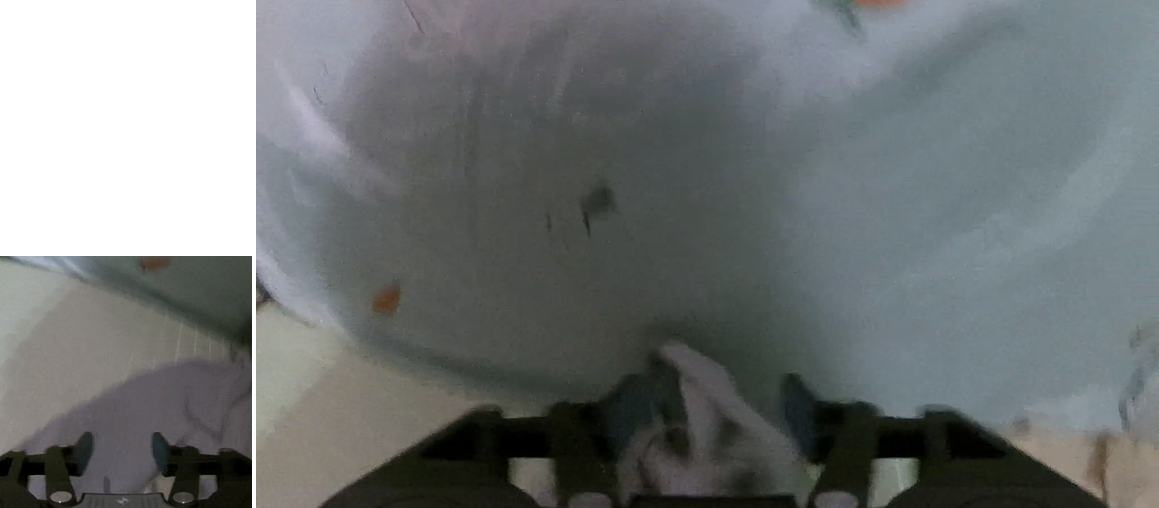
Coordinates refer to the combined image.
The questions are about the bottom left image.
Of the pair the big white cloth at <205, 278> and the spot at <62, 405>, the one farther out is the big white cloth at <205, 278>.
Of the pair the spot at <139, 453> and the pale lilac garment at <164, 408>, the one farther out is the pale lilac garment at <164, 408>.
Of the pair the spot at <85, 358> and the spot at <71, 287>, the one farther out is the spot at <71, 287>.
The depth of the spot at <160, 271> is 36 centimetres.
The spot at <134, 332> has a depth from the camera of 38 centimetres.
